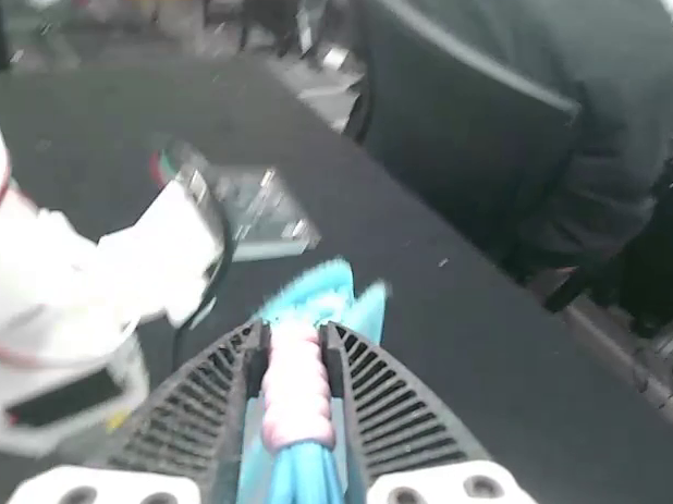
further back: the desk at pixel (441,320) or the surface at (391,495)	The desk at pixel (441,320)
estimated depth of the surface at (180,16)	208.0 cm
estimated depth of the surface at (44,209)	42.5 cm
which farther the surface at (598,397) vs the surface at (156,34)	The surface at (156,34)
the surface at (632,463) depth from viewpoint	40.6 cm
